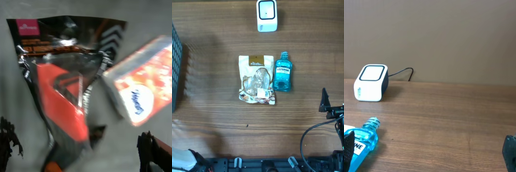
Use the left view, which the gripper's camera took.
To center the red-and-white carton @ (151, 81) on the tool axis, the gripper moves 65 mm to the right and 19 mm up.
To center the pink label @ (27, 27) on the tool axis, the gripper moves 36 mm to the left and 60 mm up.
